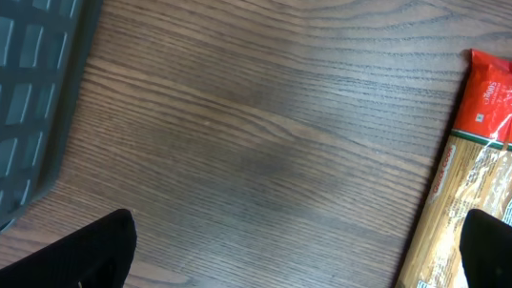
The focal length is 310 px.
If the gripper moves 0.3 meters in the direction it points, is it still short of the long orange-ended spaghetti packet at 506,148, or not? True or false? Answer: false
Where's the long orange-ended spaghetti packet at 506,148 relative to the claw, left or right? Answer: right
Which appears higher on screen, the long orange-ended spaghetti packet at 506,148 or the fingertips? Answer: the long orange-ended spaghetti packet at 506,148
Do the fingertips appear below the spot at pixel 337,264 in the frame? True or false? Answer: false
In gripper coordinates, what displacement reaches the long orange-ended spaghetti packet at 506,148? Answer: right by 0.157 meters; down by 0.047 meters; forward by 0.121 meters
